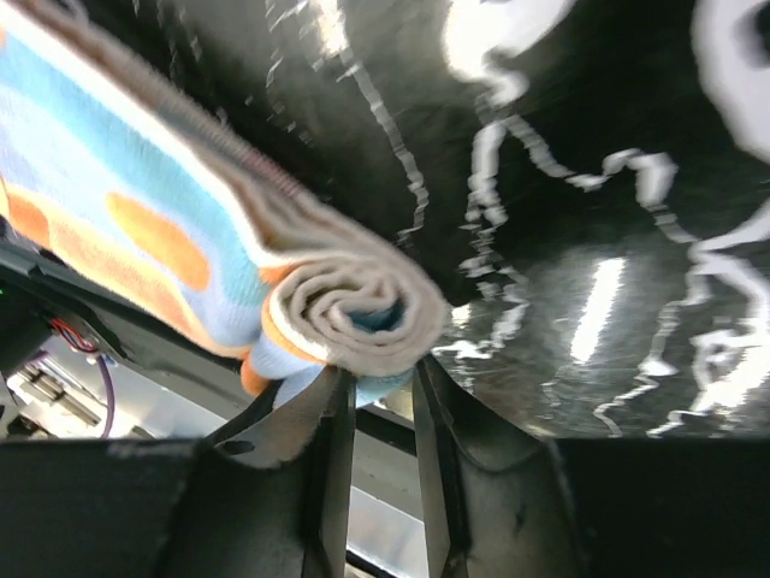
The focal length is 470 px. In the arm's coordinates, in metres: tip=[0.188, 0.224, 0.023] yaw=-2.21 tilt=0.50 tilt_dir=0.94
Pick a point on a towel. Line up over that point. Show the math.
Towel: at (124, 180)
Spot straight below the gripper: (384, 355)
Error right in the image ≈ -0.093 m
Error up in the image ≈ 0.037 m
Image right, in the arm's axes = (cos(yaw), sin(yaw)) = (cos(-2.21), sin(-2.21)) = (-0.597, -0.803)
Image up, in the arm's axes = (-sin(yaw), cos(yaw)) = (0.803, -0.597)
Move = error right * image right + error up * image up = -0.093 * (-0.597, -0.803) + 0.037 * (0.803, -0.597) = (0.085, 0.053) m
Target = tip + move = (0.188, 0.224) + (0.085, 0.053) = (0.273, 0.277) m
Length of the move = sqrt(0.085^2 + 0.053^2) = 0.100 m
Lined up to begin with (within 0.02 m)? 0.100 >= 0.02, so no
